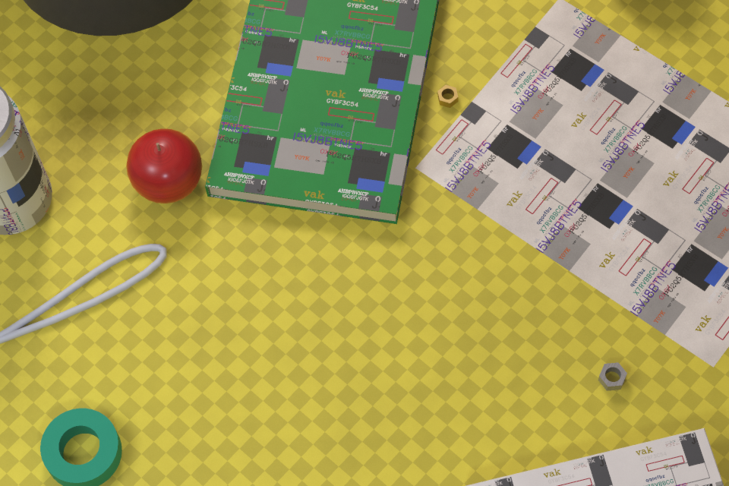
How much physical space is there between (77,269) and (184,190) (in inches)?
4.36

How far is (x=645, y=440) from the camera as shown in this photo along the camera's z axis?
1378 millimetres

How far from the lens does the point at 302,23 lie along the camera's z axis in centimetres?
152.6

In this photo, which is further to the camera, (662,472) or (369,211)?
(369,211)

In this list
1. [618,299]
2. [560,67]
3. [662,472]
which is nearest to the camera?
[662,472]

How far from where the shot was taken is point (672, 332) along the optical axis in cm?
141.4

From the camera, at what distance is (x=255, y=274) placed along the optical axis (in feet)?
4.755

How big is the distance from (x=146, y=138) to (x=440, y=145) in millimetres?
248

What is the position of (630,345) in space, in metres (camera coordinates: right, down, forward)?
(0.213, 0.082, 1.411)

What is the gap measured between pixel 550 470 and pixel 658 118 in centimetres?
34.2

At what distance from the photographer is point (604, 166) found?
1479 millimetres

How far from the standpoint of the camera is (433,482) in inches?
53.92

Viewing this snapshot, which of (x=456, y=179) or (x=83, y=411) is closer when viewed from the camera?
(x=83, y=411)

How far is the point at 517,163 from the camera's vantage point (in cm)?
148.3

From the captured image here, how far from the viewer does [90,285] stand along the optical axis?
1.450 m

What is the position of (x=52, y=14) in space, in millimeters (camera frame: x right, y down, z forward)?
(-273, -199, 1540)

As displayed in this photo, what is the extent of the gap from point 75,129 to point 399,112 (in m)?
0.279
